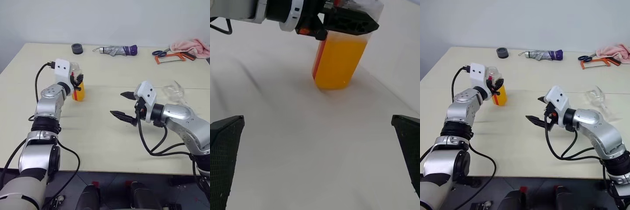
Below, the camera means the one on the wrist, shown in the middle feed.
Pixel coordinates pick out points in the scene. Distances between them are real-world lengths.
The straight-line distance between the spot at pixel 329,13 and the spot at pixel 405,152 is 8.1 inches.
Of the two, the spot at pixel 399,130 and the spot at pixel 330,83, the one nearest the camera is the spot at pixel 399,130.
Between the spot at pixel 329,13 and the uncapped bottle @ 346,40, the one lying at greater depth is the uncapped bottle @ 346,40.
The distance between the lens and the spot at pixel 351,52 is 12.5 inches.
Out of the spot at pixel 323,64 and the spot at pixel 405,152, the one further from the camera is the spot at pixel 323,64.
From where the picture was taken, the spot at pixel 392,85 is about 14.8 inches away.
